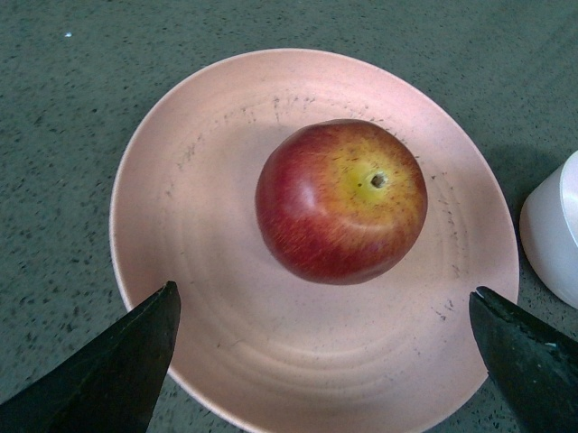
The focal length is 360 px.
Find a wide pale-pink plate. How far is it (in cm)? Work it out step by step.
Pixel: (200, 234)
Edges: (110, 240), (515, 240)
Apparent size = 515 - 110 = 405 px
True size: about 21.5 cm
Depth = focal length * true size / apparent size = 360 * 21.5 / 405 = 19.1 cm
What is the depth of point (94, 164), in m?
0.20
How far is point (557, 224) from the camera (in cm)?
21.2
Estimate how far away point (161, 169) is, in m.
0.19
